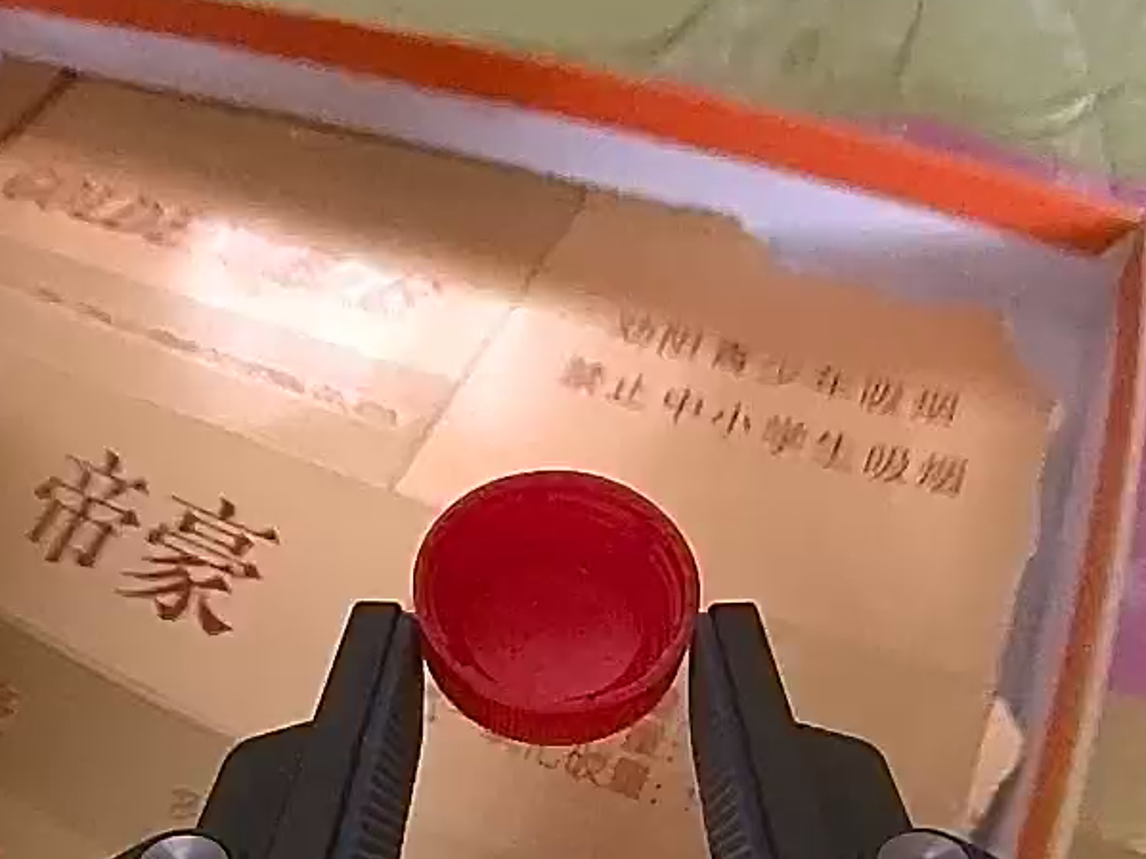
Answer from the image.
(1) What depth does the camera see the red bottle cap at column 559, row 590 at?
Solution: 0.122 metres
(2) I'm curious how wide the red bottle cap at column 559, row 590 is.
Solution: 0.029 metres
